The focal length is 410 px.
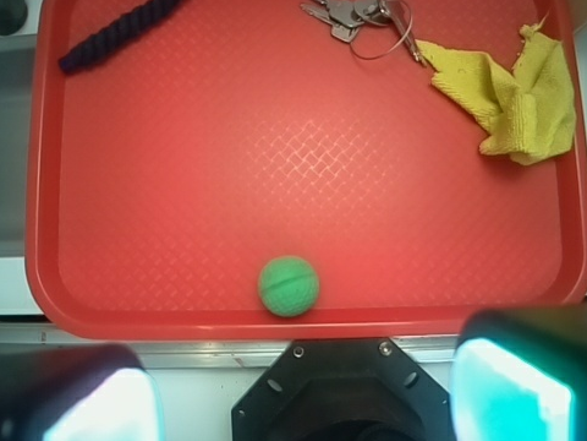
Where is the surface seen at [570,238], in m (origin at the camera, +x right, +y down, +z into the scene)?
(0.204, 0.013, 0.282)

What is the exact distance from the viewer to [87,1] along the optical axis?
0.306 m

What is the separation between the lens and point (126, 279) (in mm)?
288

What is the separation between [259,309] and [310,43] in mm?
198

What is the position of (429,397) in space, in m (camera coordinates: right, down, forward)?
(0.089, 0.115, 0.255)

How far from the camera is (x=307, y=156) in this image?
29.3 cm

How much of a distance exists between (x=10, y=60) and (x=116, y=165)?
0.417 feet

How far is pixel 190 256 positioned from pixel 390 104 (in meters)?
0.183

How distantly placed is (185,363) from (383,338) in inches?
5.45

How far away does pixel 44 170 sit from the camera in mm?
286

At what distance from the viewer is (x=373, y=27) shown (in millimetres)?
300

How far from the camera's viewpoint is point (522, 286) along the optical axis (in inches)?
11.14

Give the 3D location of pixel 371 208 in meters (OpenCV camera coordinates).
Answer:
(0.056, -0.008, 0.289)

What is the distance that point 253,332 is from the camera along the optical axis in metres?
0.272

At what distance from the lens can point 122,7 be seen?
0.306 m

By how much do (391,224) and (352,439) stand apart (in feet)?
0.482

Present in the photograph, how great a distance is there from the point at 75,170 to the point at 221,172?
0.355 ft

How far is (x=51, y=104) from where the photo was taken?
0.293 metres
